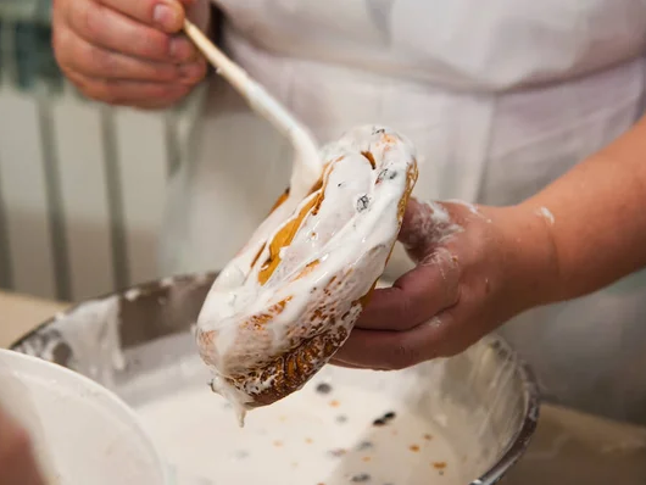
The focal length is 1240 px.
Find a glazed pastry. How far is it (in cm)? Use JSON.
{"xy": [306, 271], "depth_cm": 61.7}
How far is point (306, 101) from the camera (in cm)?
90.4
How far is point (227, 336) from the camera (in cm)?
63.5
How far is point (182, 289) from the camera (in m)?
0.904
